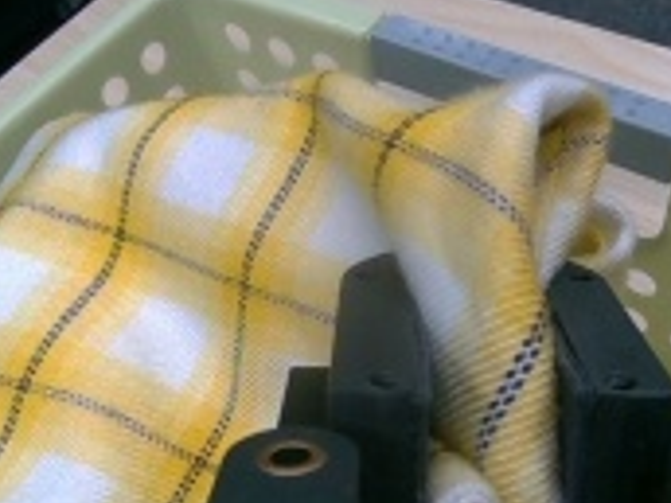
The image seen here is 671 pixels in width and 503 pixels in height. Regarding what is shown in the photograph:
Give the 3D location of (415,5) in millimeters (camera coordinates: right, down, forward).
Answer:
(32, -98, 339)

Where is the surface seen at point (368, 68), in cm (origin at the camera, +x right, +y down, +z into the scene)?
(0.9, -4.6, 21.2)

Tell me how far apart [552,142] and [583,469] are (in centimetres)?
3.8

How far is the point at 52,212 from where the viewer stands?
6.56 inches

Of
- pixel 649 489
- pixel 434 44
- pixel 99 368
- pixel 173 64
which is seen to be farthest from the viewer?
pixel 173 64

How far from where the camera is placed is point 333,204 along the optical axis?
14.1 cm

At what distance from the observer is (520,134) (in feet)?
0.288

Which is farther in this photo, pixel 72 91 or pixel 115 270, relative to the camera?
pixel 72 91

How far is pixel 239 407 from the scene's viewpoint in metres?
0.138

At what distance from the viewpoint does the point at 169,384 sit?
143 millimetres

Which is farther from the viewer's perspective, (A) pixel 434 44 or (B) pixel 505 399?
(A) pixel 434 44

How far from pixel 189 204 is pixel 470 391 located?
0.089 metres

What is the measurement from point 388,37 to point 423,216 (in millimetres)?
119

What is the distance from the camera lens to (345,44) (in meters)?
0.212

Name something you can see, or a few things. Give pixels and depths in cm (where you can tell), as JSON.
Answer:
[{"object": "grey handle strip", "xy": [516, 72]}, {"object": "cloth", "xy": [489, 247], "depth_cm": 8.5}]

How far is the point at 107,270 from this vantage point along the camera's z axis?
0.162m

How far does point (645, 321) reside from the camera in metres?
0.210
